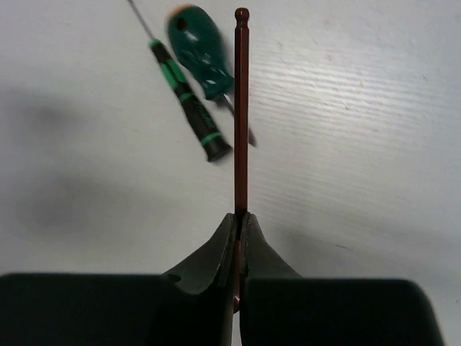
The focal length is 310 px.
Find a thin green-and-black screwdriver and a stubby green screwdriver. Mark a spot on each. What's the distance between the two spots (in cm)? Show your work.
Thin green-and-black screwdriver: pixel (205, 130), depth ≈ 21.5 cm
Stubby green screwdriver: pixel (193, 33), depth ≈ 19.5 cm
Offset across the image ≈ 5.8 cm
Depth offset = 21.5 - 19.5 = 2.0 cm
Total distance = √(offset across the image² + depth offset²) = √(5.8² + 2.0²) = 6.1 cm
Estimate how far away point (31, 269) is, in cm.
28.6
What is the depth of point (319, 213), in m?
0.216
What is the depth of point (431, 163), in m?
0.196
